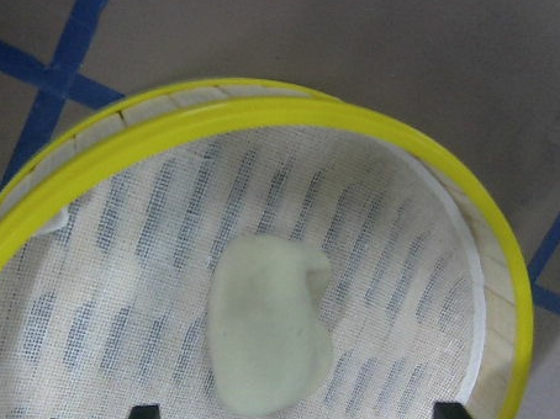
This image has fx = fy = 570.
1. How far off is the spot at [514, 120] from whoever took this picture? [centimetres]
It's roughly 26.9 centimetres from the lens.
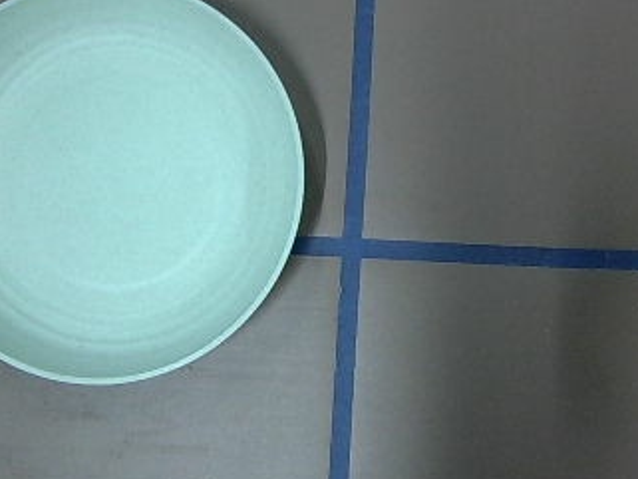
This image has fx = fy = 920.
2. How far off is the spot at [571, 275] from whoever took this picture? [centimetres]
It's roughly 46.1 centimetres from the lens.
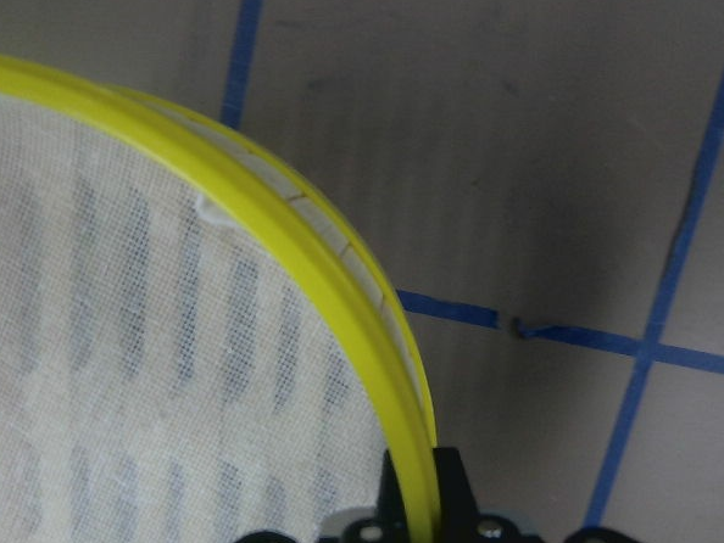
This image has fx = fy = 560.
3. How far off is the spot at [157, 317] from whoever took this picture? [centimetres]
It's roughly 14.7 centimetres from the lens.
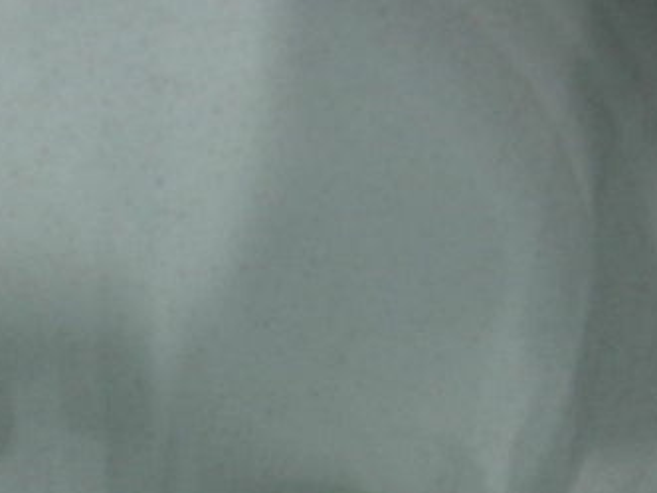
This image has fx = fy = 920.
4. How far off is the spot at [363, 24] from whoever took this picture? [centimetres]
It's roughly 14.0 centimetres from the lens.
